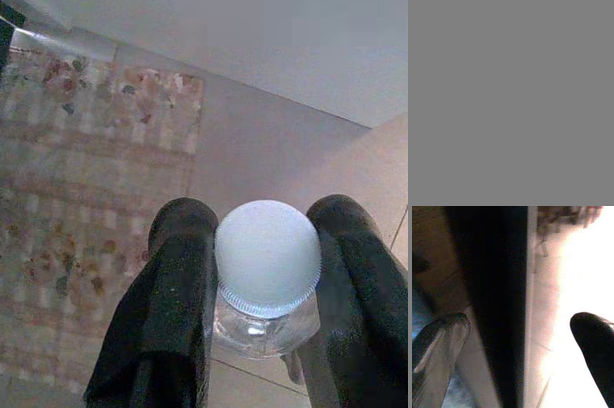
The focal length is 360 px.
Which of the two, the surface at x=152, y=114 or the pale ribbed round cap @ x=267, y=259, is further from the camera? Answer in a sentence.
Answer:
The surface at x=152, y=114 is farther.
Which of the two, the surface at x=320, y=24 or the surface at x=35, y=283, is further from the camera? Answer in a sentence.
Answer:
The surface at x=35, y=283 is farther.
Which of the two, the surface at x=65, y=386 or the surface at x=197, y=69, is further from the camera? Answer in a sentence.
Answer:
The surface at x=65, y=386 is farther.
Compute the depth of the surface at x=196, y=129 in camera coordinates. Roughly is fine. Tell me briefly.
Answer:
Approximately 66cm.
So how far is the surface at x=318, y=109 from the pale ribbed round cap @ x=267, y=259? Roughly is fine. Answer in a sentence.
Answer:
My estimate is 58cm.
